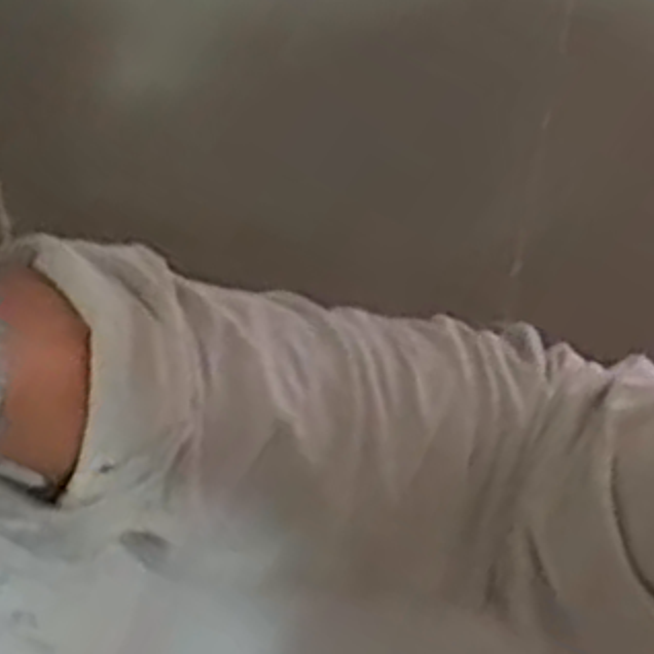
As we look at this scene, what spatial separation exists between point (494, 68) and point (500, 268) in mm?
149

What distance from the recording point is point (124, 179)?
2.362 feet

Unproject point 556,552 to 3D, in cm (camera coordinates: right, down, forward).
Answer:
(6.5, 6.3, 38.9)

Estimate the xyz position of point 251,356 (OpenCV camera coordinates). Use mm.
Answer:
(-19, 7, 344)

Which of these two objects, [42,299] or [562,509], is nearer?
[42,299]

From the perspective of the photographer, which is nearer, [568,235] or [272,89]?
[272,89]

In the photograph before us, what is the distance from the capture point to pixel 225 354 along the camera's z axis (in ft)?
1.11

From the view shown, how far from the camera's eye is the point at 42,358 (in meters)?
0.30

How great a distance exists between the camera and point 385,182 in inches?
28.42

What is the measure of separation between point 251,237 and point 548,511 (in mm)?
392

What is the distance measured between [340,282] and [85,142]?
16.7cm

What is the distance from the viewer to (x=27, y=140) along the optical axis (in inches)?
27.61

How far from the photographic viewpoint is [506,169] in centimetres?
70.3

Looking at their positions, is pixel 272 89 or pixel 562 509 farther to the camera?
pixel 272 89

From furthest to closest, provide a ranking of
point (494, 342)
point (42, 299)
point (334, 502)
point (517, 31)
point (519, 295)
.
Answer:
point (519, 295), point (517, 31), point (494, 342), point (334, 502), point (42, 299)

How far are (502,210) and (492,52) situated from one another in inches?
4.72

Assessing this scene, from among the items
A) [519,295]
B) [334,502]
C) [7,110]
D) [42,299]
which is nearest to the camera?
[42,299]

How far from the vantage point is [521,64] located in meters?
0.64

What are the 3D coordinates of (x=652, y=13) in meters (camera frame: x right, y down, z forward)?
(0.143, -0.137, 0.591)

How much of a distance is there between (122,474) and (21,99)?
1.318 feet

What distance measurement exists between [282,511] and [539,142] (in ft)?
1.22

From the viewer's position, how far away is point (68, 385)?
305 millimetres

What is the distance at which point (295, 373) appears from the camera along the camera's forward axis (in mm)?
353
